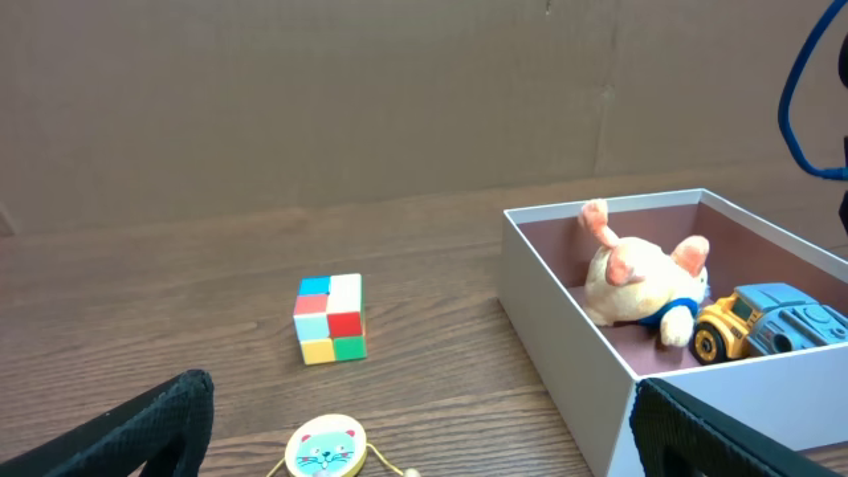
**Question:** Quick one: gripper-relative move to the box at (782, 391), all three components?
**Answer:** right 7.3 inches; down 3.8 inches; forward 3.7 inches

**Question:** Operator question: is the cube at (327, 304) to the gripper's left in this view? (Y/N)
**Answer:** Y

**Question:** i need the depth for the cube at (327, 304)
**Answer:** 12.7 inches

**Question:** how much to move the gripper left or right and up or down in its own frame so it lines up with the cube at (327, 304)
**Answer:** left 2.9 inches; down 4.5 inches

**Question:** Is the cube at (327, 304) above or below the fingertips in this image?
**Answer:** above

